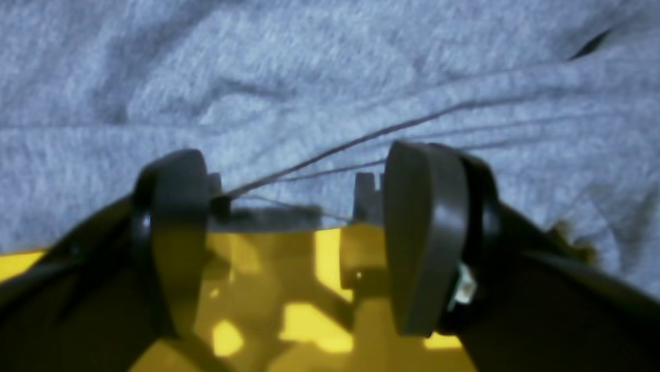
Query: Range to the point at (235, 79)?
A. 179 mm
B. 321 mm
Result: A.
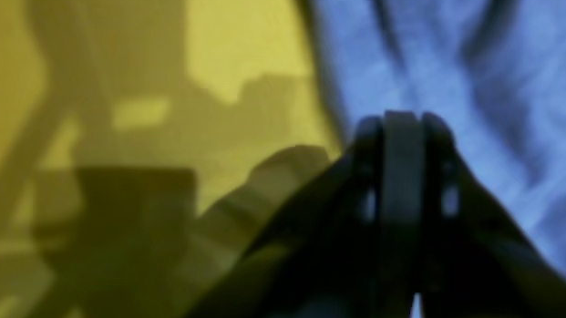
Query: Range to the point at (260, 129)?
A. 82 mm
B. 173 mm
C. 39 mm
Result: B.
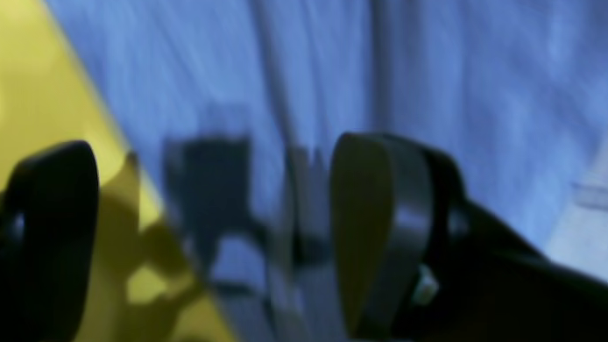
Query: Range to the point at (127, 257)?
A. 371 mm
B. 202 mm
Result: B.
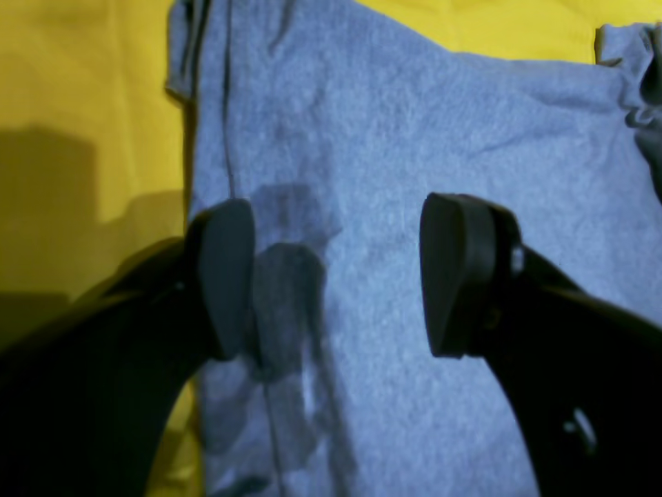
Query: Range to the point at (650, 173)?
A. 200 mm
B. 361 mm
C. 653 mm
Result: B.
